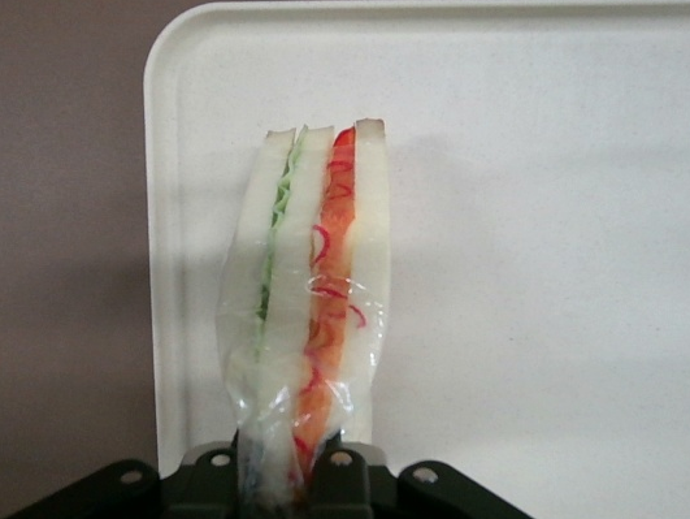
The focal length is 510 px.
(1) Compute the norm of the vector from the spot at pixel <433, 198> to the sandwich at <311, 306>. Use mm.
Solution: ~104 mm
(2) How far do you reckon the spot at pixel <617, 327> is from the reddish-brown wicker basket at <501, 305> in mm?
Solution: not in this picture
